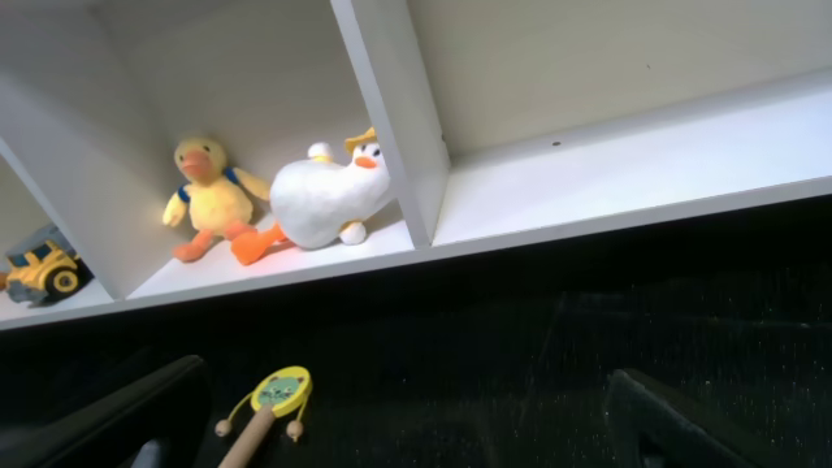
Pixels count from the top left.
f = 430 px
Give the depth of the rattle at column 269, row 402 relative to the camera. Use inches. 13.2 in
Tell me whether the hand should shift up or down, as the wrist camera sees it, to point at the rattle at column 269, row 402. down
how far sideways is the rattle at column 269, row 402 from the tool tip
Use inches. 4.6 in left
